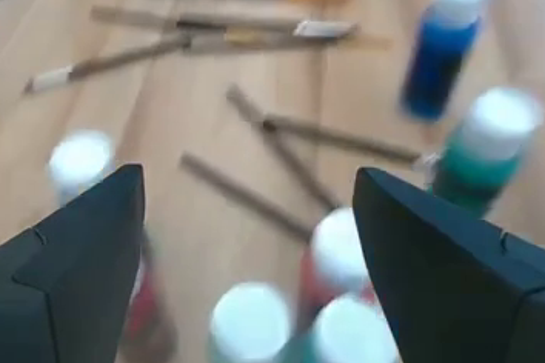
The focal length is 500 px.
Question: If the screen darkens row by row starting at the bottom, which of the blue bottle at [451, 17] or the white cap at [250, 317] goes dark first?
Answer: the white cap

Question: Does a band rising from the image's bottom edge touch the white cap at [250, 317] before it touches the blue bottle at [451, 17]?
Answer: yes

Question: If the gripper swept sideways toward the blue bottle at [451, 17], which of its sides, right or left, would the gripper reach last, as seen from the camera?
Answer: right

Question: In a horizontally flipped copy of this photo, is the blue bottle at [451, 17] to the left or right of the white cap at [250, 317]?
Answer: left

